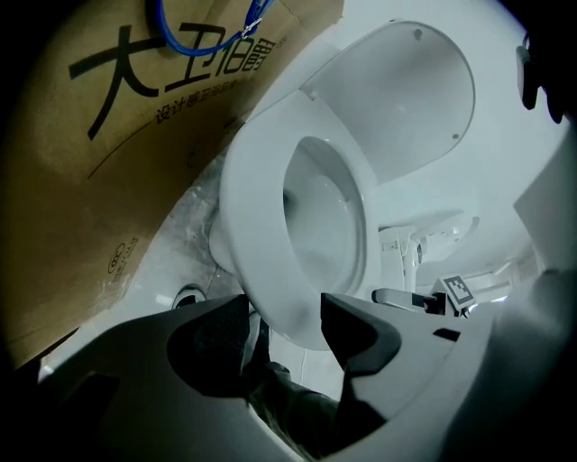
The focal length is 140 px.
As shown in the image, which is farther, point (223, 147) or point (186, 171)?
point (223, 147)

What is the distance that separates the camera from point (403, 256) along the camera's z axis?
0.695 m

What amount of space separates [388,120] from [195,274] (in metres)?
0.723

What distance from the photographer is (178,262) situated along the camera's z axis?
373 mm

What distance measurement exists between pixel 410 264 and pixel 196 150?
113.0 cm

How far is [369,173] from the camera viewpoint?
354 millimetres

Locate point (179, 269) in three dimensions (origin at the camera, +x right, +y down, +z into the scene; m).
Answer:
(-0.357, 0.134, 0.370)

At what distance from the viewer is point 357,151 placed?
318 mm

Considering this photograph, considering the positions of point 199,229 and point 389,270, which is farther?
point 389,270

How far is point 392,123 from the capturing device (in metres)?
0.240

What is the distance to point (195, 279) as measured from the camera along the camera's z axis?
394mm

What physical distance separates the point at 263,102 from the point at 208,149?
332mm

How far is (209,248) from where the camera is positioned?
445 millimetres

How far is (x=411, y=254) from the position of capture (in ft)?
2.186

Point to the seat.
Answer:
[262, 226]

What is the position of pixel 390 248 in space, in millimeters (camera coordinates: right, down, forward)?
(675, 132, 773)

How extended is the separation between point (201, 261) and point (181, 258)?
0.068 meters
